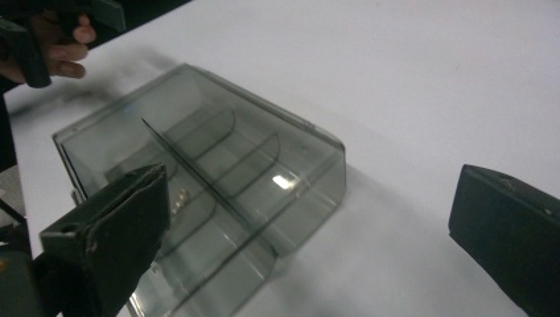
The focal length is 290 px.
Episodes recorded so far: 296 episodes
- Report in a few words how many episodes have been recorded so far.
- 296 episodes
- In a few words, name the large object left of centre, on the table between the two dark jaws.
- A clear plastic compartment box
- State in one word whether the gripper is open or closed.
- Open
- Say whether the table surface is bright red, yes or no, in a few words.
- No, it's white.
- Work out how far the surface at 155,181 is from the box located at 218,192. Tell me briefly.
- The surface at 155,181 and the box located at 218,192 sit about 13.4 centimeters from each other.
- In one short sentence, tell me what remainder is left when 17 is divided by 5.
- Dividing 17 by 5 leaves a remainder of 2.
